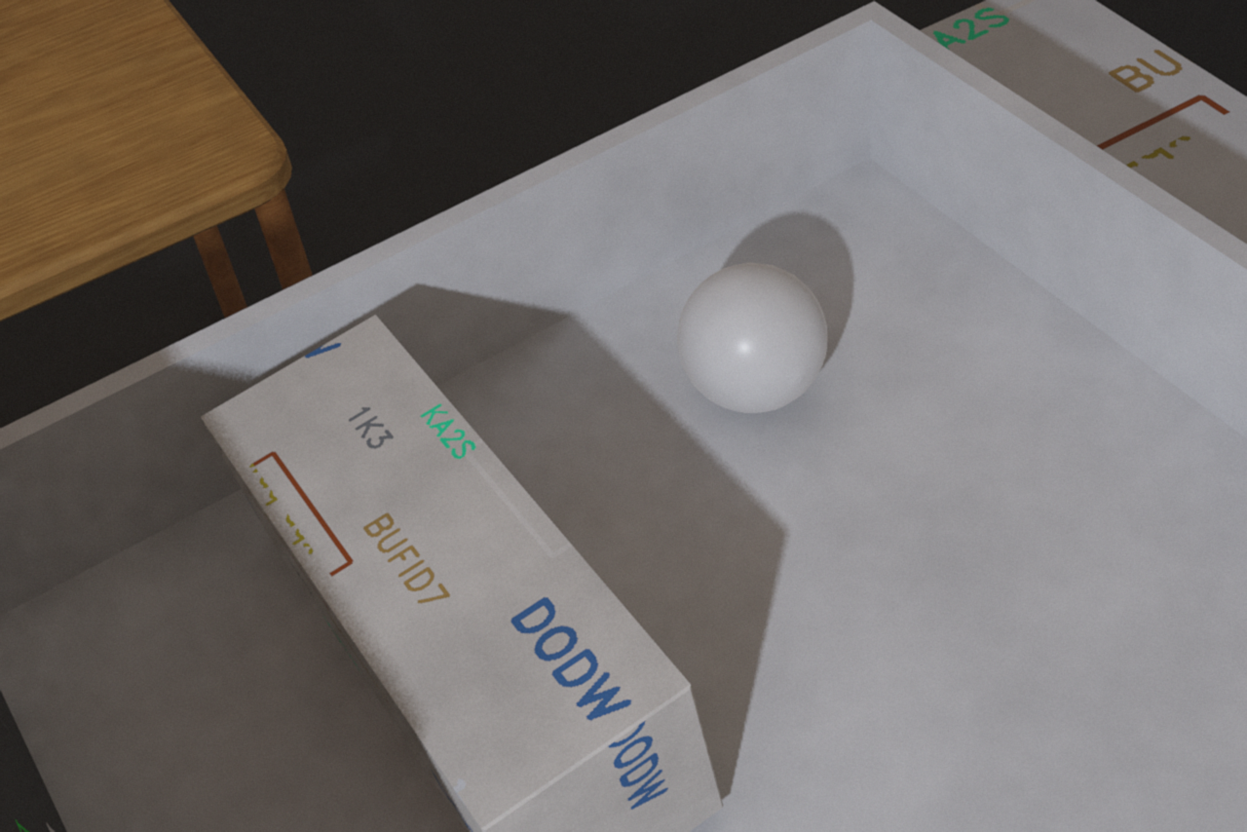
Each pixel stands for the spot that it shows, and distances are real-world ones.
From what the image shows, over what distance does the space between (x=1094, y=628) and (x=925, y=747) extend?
0.074m

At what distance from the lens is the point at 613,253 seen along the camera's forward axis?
673mm

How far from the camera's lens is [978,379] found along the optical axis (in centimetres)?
63.3

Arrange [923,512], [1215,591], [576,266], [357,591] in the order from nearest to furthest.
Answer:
1. [357,591]
2. [1215,591]
3. [923,512]
4. [576,266]

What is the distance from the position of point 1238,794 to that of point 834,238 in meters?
0.290

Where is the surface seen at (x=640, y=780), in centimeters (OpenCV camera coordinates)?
(0.5, 10.5, 47.2)

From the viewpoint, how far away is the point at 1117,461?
0.598 m

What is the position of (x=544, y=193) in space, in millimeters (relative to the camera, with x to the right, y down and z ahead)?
(-31, -86, 632)

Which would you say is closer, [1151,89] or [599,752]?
[599,752]

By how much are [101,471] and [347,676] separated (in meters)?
0.118

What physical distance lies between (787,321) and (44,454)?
26.7 centimetres

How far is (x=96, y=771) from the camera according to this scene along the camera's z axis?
552mm

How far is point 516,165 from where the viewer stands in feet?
6.662

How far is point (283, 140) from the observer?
2.115 meters

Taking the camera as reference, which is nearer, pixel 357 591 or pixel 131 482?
pixel 357 591

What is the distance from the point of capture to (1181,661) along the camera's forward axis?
538 mm

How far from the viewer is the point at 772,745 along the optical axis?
1.747ft
